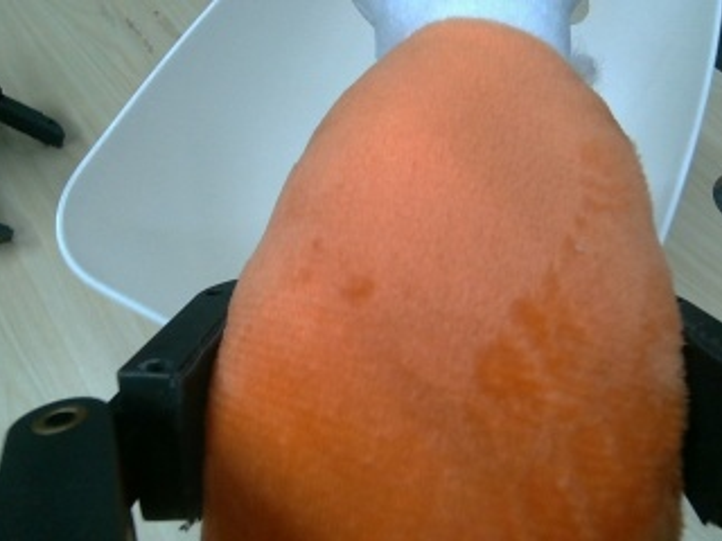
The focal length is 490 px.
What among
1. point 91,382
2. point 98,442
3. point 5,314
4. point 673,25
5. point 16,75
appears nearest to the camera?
point 98,442

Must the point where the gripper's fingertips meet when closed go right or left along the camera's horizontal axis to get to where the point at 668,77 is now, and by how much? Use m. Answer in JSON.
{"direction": "right", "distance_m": 0.131}

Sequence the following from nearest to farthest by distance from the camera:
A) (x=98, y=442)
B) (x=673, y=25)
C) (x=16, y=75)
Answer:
1. (x=98, y=442)
2. (x=673, y=25)
3. (x=16, y=75)

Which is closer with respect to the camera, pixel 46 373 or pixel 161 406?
pixel 161 406

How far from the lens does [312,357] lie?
2.39 inches

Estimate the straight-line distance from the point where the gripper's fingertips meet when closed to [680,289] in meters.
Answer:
0.26

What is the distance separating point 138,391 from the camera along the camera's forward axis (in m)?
0.07

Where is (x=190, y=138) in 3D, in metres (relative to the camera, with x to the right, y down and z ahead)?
(-0.075, -0.059, 0.221)

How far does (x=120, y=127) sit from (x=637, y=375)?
18.4 cm

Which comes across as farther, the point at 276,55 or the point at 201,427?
the point at 276,55

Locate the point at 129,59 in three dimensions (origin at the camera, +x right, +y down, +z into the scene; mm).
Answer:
(-189, -174, 410)

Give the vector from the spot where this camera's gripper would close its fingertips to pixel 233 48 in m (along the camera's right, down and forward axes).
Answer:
(-0.072, -0.107, 0.112)

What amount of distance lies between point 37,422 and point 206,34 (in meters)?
0.19

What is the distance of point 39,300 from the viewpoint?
0.32 m

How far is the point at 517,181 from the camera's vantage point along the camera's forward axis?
63 millimetres

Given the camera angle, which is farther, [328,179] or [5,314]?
[5,314]

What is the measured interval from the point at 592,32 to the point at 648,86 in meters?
0.05

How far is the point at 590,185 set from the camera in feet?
0.21

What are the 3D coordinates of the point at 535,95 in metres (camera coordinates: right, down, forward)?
(0.025, -0.025, 0.069)

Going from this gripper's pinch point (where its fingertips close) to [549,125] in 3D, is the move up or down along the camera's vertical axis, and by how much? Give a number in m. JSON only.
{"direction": "up", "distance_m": 0.027}

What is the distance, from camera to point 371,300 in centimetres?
6.1

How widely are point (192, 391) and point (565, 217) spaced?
0.180 feet

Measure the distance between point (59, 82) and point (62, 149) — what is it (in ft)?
0.24

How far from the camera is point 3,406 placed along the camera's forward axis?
296 mm

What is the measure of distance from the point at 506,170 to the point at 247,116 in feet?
0.71

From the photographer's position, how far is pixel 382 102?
7.1cm

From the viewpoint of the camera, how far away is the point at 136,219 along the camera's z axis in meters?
0.20
